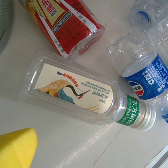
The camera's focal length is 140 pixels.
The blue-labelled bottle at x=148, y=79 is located ten centimetres from the end effector's fingertips.
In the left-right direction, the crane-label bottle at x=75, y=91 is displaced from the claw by three centimetres left.
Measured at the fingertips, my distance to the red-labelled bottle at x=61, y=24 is twelve centimetres.
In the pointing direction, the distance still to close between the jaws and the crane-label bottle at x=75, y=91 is five centimetres.
